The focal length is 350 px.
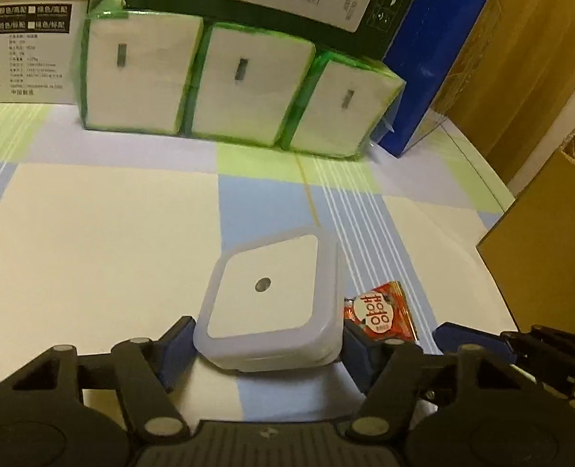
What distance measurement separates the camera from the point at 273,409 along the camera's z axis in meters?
0.154

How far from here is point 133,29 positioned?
7.31 inches

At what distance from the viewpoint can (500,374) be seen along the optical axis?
0.075 metres

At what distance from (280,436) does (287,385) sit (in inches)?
4.45

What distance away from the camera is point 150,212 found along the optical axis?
0.205m

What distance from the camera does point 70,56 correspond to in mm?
210

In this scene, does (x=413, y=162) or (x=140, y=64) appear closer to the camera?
(x=140, y=64)

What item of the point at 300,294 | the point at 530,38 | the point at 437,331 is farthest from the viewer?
the point at 530,38

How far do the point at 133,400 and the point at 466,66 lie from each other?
1.558ft

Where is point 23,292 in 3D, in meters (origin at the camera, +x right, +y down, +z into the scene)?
(-0.132, 0.029, 0.140)

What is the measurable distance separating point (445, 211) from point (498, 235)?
64 millimetres

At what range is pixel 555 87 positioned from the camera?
63.8 cm

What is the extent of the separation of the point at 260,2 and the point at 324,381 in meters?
0.236

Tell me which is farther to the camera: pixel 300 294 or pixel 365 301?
pixel 365 301

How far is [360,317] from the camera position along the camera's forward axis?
187 mm

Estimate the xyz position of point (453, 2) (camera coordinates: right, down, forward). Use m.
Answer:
(0.160, -0.218, 0.254)

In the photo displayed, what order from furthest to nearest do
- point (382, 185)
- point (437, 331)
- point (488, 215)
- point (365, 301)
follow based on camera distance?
1. point (488, 215)
2. point (382, 185)
3. point (437, 331)
4. point (365, 301)

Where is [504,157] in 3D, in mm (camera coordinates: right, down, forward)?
(580, -202, 799)

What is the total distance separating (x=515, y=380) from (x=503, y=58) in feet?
2.327

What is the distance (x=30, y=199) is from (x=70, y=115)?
0.096m

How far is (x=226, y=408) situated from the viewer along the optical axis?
0.146m

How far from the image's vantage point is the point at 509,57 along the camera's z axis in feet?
1.766

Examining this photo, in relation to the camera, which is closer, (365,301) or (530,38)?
(365,301)
